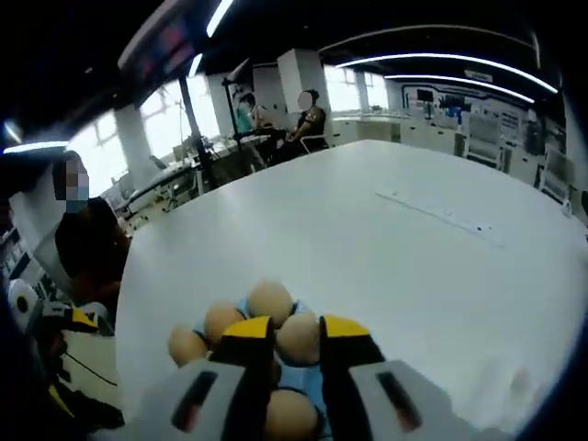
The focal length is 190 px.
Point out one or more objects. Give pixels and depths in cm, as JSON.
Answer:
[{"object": "egg tray", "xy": [299, 376], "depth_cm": 10.6}]

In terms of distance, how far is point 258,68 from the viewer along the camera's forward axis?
3530mm

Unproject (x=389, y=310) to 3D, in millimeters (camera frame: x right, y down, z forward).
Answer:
(100, 90, 179)

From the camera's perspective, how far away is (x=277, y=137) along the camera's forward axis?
2417 mm

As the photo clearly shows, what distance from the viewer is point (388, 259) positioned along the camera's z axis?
0.242m

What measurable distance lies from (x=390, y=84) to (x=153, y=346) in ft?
26.624

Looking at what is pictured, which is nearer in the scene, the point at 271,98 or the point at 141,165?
the point at 141,165

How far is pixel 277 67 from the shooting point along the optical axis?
3689mm

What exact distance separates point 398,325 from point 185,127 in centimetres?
416.3

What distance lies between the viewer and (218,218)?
0.439 meters

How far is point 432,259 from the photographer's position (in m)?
0.219

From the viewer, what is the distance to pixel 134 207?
10.565 ft

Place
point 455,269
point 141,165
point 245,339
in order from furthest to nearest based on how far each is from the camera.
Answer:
point 141,165
point 455,269
point 245,339

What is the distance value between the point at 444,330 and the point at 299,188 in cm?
44.2

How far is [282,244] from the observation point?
0.313 metres

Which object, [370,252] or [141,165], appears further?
[141,165]

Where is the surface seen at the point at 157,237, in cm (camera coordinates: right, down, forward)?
(-37.5, 2.7, 42.3)

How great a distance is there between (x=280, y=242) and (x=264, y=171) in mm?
450
